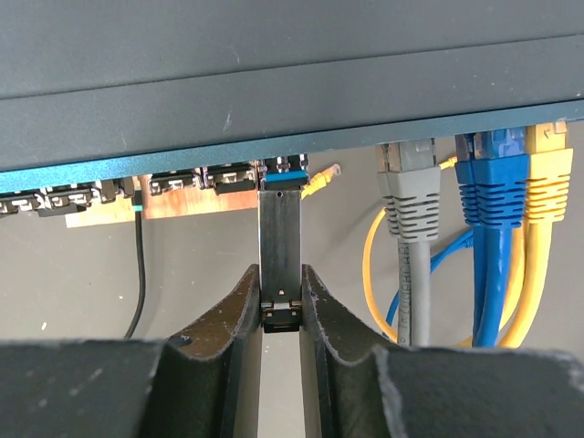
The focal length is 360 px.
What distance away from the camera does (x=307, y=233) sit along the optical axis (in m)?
0.386

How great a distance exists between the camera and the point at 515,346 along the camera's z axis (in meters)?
0.142

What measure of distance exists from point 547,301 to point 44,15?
498 mm

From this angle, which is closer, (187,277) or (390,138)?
(390,138)

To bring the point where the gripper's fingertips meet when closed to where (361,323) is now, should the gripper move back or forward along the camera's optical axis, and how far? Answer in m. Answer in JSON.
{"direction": "back", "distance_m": 0.063}

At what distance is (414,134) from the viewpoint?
0.090m

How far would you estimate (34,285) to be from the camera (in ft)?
1.250

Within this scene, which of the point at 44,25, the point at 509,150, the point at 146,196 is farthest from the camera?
the point at 146,196

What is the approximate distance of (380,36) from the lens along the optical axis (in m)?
0.084

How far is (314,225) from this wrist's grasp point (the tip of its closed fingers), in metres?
0.239

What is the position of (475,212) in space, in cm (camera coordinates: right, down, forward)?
(6.1, -0.3, 11.8)

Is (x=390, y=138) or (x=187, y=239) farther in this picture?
(x=187, y=239)

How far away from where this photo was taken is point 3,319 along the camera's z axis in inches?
15.10

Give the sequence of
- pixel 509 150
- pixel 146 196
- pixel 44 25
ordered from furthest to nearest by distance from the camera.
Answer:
1. pixel 146 196
2. pixel 509 150
3. pixel 44 25

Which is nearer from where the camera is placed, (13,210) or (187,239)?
(13,210)

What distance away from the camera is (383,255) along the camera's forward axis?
39.2cm

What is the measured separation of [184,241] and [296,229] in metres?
0.290

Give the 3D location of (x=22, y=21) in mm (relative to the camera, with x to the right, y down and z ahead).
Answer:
(-59, -44, 77)

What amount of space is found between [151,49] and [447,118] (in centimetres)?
7.3

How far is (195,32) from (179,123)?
2.1 cm

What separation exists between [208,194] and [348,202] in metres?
0.147

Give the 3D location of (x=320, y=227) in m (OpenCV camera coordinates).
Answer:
(0.031, 0.006, 0.386)

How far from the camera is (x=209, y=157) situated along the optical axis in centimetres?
8.6

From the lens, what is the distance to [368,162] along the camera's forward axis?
38.1cm

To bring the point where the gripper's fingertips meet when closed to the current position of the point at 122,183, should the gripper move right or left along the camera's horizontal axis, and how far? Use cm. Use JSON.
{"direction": "left", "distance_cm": 4.7}

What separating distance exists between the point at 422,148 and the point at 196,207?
30.3cm

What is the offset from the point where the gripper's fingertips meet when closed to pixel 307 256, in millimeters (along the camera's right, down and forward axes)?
(21, 18, 240)
